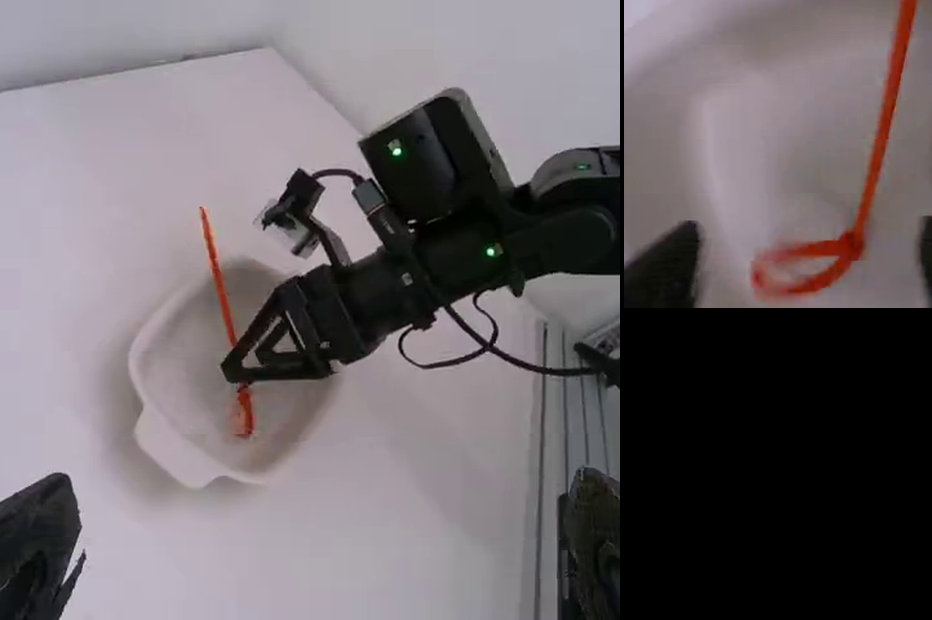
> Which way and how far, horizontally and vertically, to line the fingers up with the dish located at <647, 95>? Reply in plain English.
62 mm left and 26 mm up in the end effector's frame.
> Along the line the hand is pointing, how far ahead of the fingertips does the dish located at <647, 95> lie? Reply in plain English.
Roughly 44 mm.
